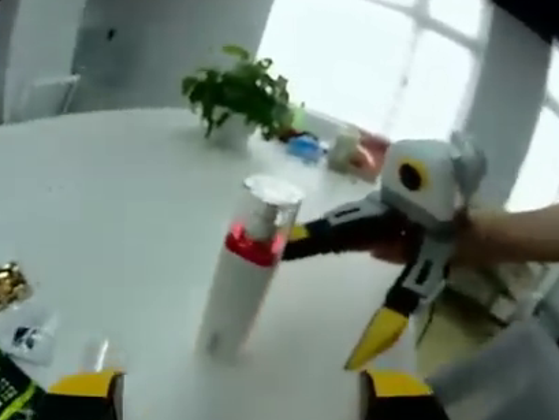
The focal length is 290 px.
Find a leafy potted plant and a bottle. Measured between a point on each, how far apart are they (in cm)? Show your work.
Leafy potted plant: pixel (238, 100), depth ≈ 79.5 cm
Bottle: pixel (256, 237), depth ≈ 19.0 cm
Difference across the image ≈ 41.8 cm
Depth difference = 79.5 − 19.0 = 60.5 cm
Straight-line distance = √(difference across the image² + depth difference²) = √(41.8² + 60.5²) = 73.5 cm
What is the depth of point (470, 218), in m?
0.20
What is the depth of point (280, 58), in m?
2.06
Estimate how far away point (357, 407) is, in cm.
24.0
